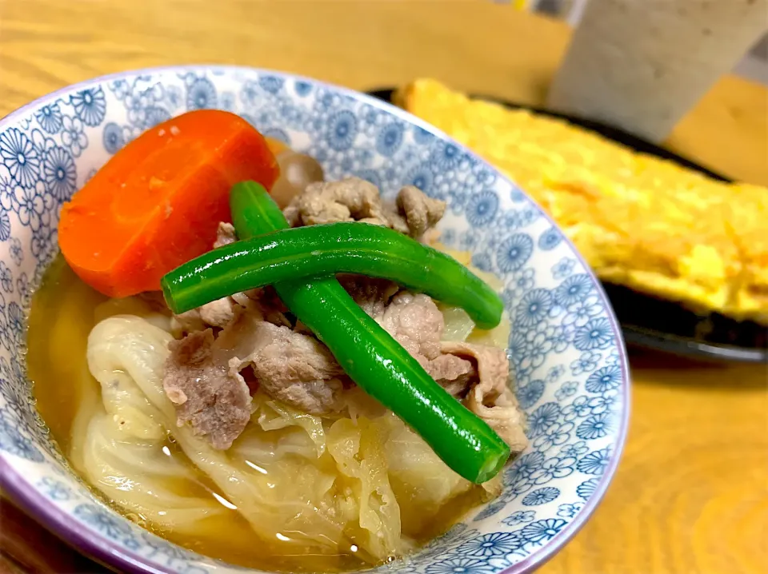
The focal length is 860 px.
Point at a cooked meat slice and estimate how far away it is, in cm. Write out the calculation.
Position in the image: (365, 206)
Edge pixels: (291, 201), (443, 213)
Apparent size = sqrt((443 - 291)^2 + (213 - 201)^2) = 152 px
Real size: about 3.1 cm
Distance from the camera = focal length * real size / apparent size = 860 * 3.1 / 152 = 17.5 cm
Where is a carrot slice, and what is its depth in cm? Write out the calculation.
Position in the image: (161, 201)
Edge pixels: (74, 271), (252, 127)
Apparent size = sqrt((252 - 74)^2 + (271 - 127)^2) = 229 px
Real size: about 4.5 cm
Distance from the camera = focal length * real size / apparent size = 860 * 4.5 / 229 = 16.9 cm
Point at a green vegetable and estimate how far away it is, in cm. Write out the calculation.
Position in the image: (329, 261)
Edge pixels: (166, 275), (497, 294)
Apparent size = sqrt((497 - 166)^2 + (294 - 275)^2) = 332 px
Real size: about 5.8 cm
Distance from the camera = focal length * real size / apparent size = 860 * 5.8 / 332 = 15.0 cm
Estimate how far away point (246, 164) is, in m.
0.18
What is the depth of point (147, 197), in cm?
16.7
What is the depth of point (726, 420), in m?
0.24
